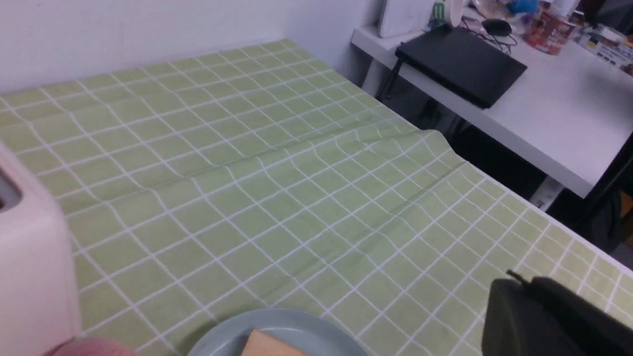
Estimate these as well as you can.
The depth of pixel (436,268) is 63 cm.
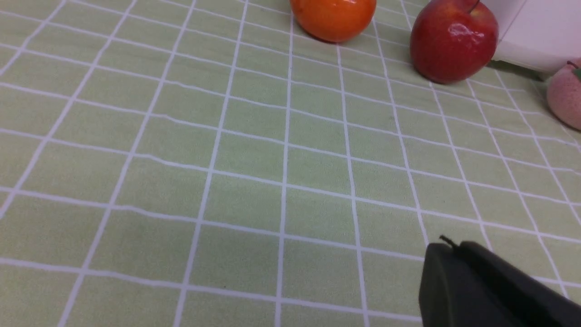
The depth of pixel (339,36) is 39 cm.
